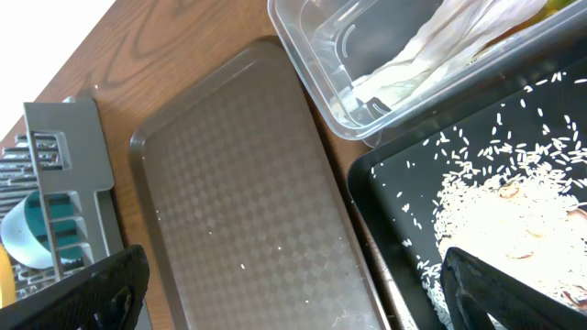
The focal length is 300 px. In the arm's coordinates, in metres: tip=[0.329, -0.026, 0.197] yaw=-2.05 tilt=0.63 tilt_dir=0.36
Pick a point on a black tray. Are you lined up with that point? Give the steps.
Black tray: at (394, 211)
Spot straight below the gripper: (397, 197)
Gap right in the image ≈ -0.002 m
Gap up in the image ≈ -0.013 m
Image right, in the arm's axes = (cos(yaw), sin(yaw)) = (cos(-2.05), sin(-2.05)) = (-0.461, -0.887)
Image up, in the arm's axes = (-sin(yaw), cos(yaw)) = (0.887, -0.461)
Move = gap right × image right + gap up × image up = -0.002 × (-0.461, -0.887) + (-0.013) × (0.887, -0.461) = (-0.011, 0.008) m
New position = tip + move = (0.329, -0.026) + (-0.011, 0.008) = (0.318, -0.018) m
Distance to move = √((-0.011)² + 0.008²) = 0.014 m
Lined up (within 0.02 m)? 0.014 < 0.02, so yes
